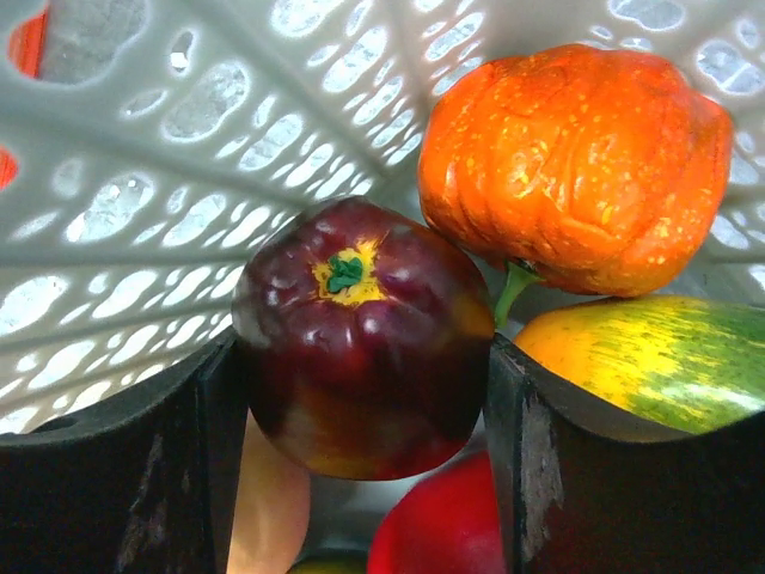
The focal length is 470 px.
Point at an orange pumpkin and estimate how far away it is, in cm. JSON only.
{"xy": [575, 169], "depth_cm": 10.9}
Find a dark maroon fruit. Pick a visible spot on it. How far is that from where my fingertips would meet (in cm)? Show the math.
Where the fingertips would meet: pixel (381, 336), depth ≈ 14.9 cm
Dark maroon fruit: pixel (357, 335), depth ≈ 10.5 cm
Forward = object depth − fingertip depth = 10.5 − 14.9 = -4.4 cm
Right of the fingertips ≈ -0.4 cm
Down from the fingertips ≈ -0.5 cm
Distance = √(forward² + right² + down²) = √((-4.4)² + (-0.4)² + (-0.5)²) = 4.4 cm
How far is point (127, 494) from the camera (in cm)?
6.9
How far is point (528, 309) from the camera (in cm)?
18.1
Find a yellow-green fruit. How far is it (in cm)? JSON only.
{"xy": [669, 359], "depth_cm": 12.2}
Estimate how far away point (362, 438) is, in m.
0.11
